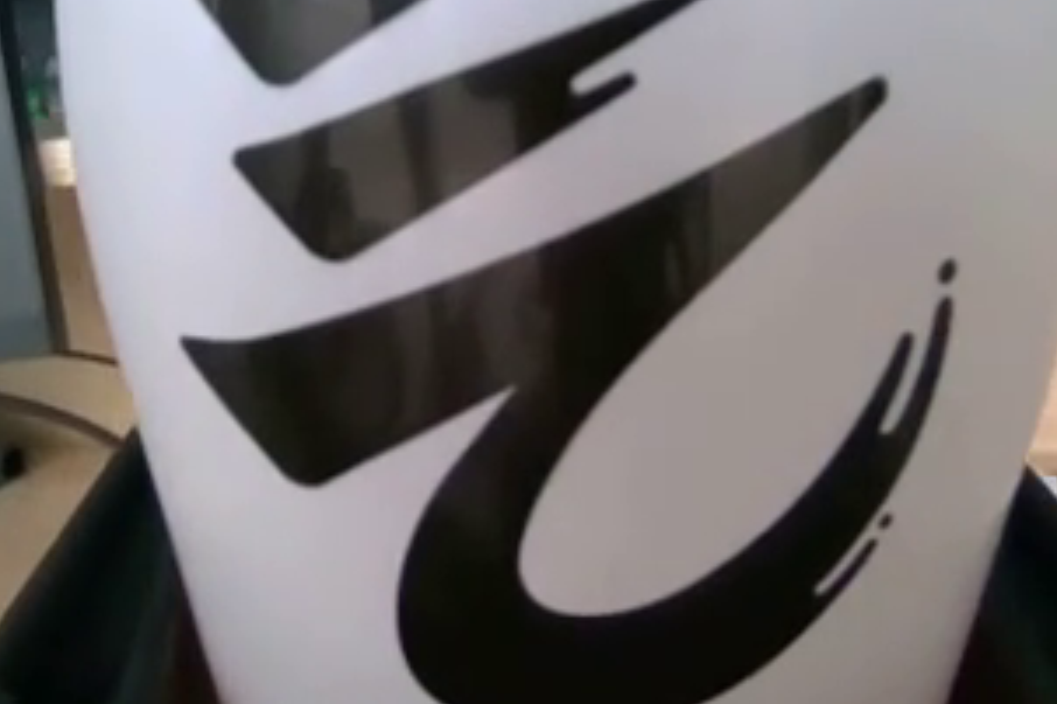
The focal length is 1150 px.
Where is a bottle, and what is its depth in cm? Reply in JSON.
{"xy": [589, 530], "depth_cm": 6.6}
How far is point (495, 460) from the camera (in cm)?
6.5
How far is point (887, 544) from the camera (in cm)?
7.1
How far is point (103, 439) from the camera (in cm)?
57.7
